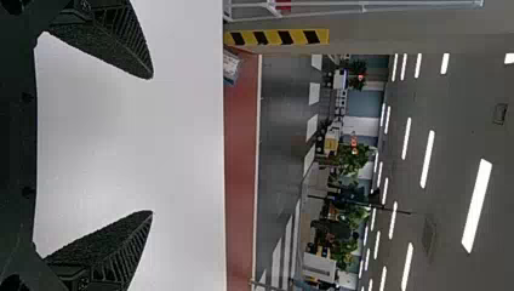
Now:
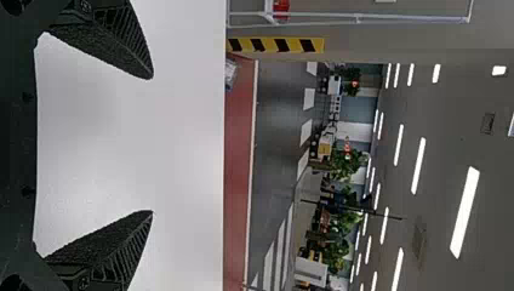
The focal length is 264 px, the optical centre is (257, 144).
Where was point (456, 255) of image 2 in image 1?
[468, 250]
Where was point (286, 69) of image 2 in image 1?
[291, 64]
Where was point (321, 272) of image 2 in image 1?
[330, 267]
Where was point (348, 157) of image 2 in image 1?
[355, 151]
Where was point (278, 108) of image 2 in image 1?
[283, 103]
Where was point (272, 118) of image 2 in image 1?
[277, 113]
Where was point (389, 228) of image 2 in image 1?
[398, 223]
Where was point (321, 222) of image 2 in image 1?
[329, 218]
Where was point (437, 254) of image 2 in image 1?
[447, 248]
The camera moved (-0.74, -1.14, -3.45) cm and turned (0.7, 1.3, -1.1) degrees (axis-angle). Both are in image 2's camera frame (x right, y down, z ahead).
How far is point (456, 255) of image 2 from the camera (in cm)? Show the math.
Same point in image 1: (468, 250)
Lens distortion: small
Without the rotation = (468, 250) rotated by (-0.7, -1.3, 1.1) degrees = (457, 256)
Parallax in x = 457 - 456 = 1 px, too small to triangulate
Depth by eye ~ 346.7 cm
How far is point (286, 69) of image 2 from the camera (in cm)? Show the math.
Same point in image 1: (291, 64)
Lens distortion: small
Without the rotation = (291, 64) rotated by (-0.7, -1.3, 1.1) degrees = (286, 68)
Parallax in y = 68 - 69 = -1 px, too small to triangulate
Depth by eye ~ 426.0 cm
